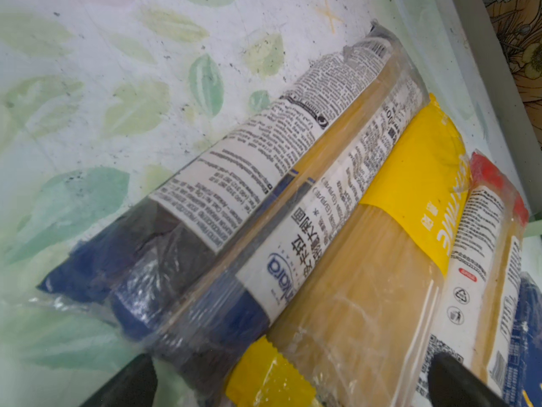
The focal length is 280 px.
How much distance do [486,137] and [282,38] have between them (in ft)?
0.984

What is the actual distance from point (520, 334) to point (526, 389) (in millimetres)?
36

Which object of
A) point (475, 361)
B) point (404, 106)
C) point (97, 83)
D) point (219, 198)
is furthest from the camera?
point (404, 106)

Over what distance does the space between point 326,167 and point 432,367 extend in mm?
89

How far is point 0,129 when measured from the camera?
0.117m

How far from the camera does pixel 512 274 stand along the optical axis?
0.209 m

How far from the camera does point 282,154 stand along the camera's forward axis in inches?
5.17

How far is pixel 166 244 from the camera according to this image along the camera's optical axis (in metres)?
0.103

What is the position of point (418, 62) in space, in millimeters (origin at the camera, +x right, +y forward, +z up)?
(163, 299, 143)

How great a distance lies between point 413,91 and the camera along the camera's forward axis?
216 mm

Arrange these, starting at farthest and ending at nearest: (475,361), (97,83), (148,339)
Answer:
(475,361) → (97,83) → (148,339)

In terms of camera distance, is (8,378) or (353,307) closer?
(8,378)

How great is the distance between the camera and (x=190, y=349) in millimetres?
97

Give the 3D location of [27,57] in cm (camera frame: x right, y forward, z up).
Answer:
(-10.1, 12.7, 5.7)

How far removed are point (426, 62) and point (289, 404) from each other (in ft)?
1.125

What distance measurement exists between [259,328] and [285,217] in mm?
43

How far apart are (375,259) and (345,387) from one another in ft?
0.200

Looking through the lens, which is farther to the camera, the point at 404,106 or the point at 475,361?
the point at 404,106

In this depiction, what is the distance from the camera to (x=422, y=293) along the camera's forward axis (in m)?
0.151

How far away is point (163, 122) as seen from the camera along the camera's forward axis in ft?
0.481

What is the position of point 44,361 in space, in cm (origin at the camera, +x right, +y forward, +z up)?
(-7.8, 10.5, -5.1)

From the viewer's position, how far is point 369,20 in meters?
0.269

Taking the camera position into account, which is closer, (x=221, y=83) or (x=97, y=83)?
(x=97, y=83)
